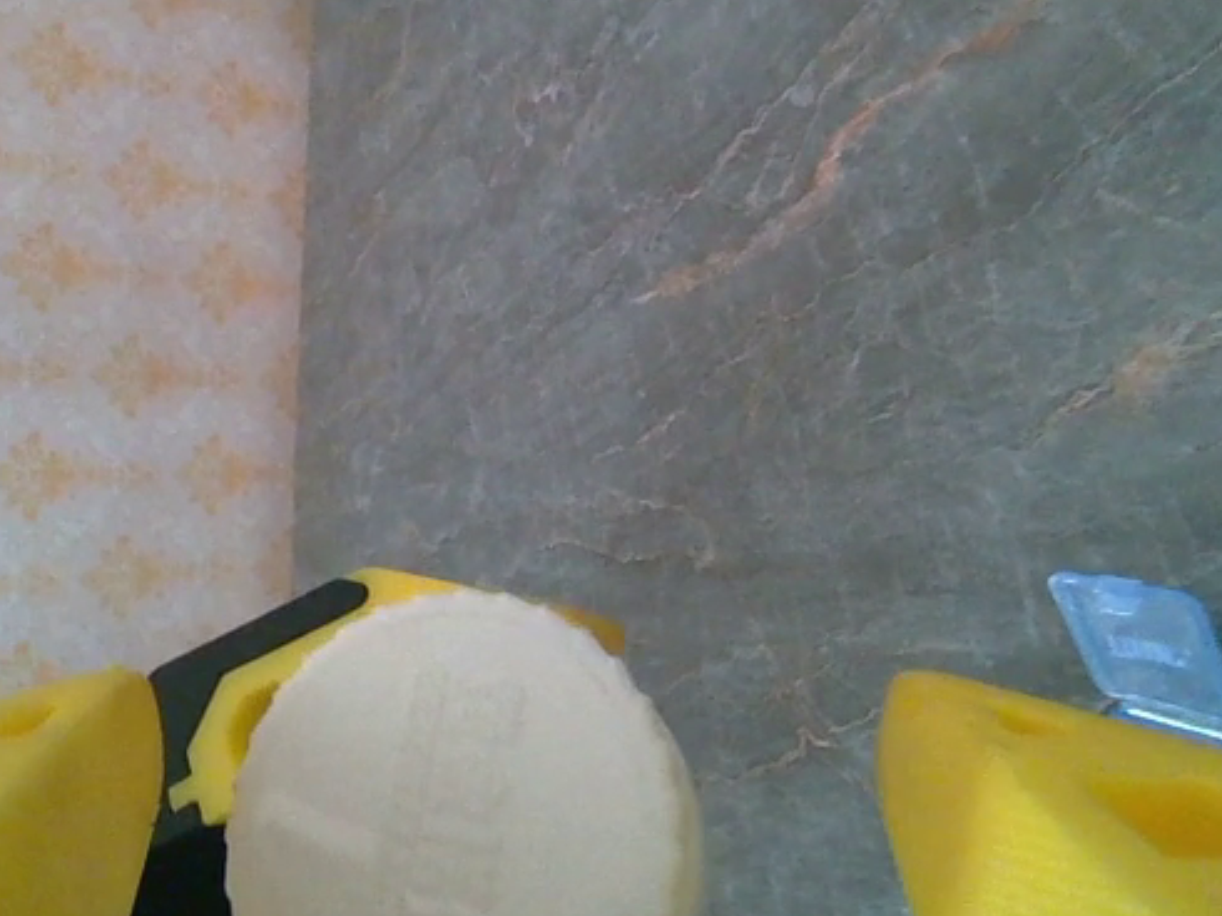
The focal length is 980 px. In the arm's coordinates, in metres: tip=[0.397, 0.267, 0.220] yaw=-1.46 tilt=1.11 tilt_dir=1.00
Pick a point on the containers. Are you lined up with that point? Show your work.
Containers: at (1148, 653)
Going straight down, the gripper lands at: (519, 718)
Error right in the image: about -0.020 m (as if seen from straight overhead; perspective puts the point's pixel right of the landing spot)
Error up in the image: about -0.011 m (as if seen from straight overhead; perspective puts the point's pixel above the landing spot)
Image right, in the arm's axes = (cos(yaw), sin(yaw)) = (cos(-1.46), sin(-1.46)) = (0.111, -0.994)
Image up, in the arm's axes = (-sin(yaw), cos(yaw)) = (0.994, 0.111)
Move = error right * image right + error up * image up = -0.020 * (0.111, -0.994) + (-0.011) * (0.994, 0.111) = (-0.013, 0.019) m
New position = tip + move = (0.397, 0.267) + (-0.013, 0.019) = (0.384, 0.286) m
Length of the move = sqrt((-0.013)^2 + 0.019^2) = 0.023 m
Lined up (within 0.02 m)? 0.023 >= 0.02, so no
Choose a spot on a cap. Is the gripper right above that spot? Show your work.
Cap: at (459, 785)
Going straight down, the gripper lands at: (519, 718)
Error right in the image: about 0.004 m
Error up in the image: about -0.004 m
Image right, in the arm's axes = (cos(yaw), sin(yaw)) = (cos(-1.46), sin(-1.46)) = (0.111, -0.994)
Image up, in the arm's axes = (-sin(yaw), cos(yaw)) = (0.994, 0.111)
Move = error right * image right + error up * image up = 0.004 * (0.111, -0.994) + (-0.004) * (0.994, 0.111) = (-0.004, -0.004) m
New position = tip + move = (0.397, 0.267) + (-0.004, -0.004) = (0.393, 0.263) m
Length of the move = sqrt((-0.004)^2 + (-0.004)^2) = 0.006 m
Lined up (within 0.02 m)? 0.006 < 0.02, so yes
